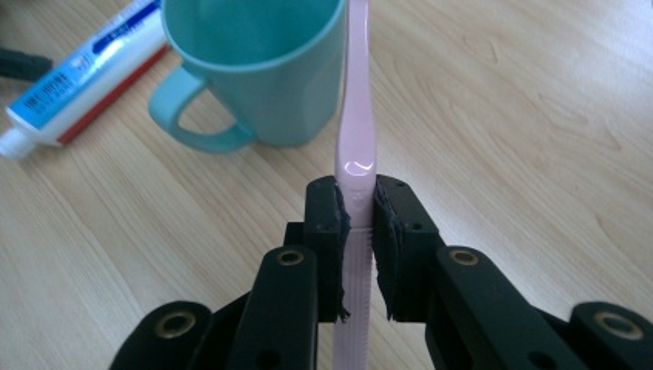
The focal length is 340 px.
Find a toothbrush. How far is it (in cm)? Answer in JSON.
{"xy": [356, 134], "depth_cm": 10.2}
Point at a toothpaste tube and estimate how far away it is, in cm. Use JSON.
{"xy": [57, 107], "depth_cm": 22.8}
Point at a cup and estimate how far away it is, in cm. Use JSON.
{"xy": [259, 48], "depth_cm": 22.8}
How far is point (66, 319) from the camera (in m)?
0.214
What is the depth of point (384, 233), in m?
0.088
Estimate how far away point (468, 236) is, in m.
0.210
